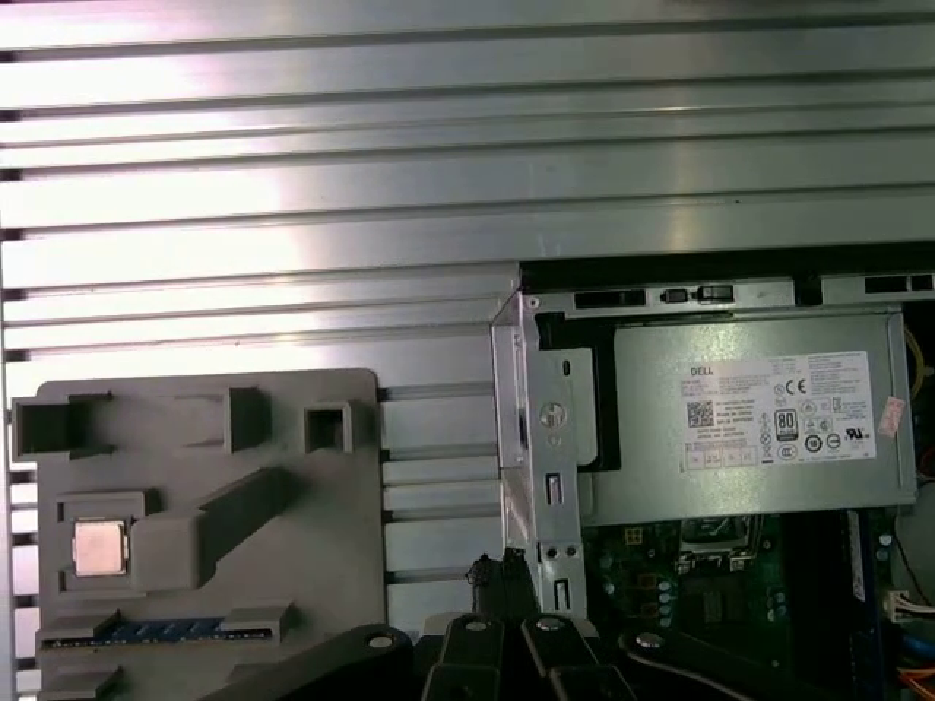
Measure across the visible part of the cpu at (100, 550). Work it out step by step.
True size ≈ 3.4 cm
Edge pixels: (100, 520), (100, 576)
Size in pixels = 576 - 520 = 56 px
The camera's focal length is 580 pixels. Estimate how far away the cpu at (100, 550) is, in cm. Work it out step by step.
Depth = focal length × true size / size in pixels = 580 × 3.4 / 56 = 35.2 cm
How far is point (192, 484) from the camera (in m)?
0.37
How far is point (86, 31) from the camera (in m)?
0.38
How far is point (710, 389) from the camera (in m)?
0.23
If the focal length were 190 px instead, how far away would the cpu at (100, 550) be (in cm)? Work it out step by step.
Depth = focal length × true size / size in pixels = 190 × 3.4 / 56 = 11.5 cm
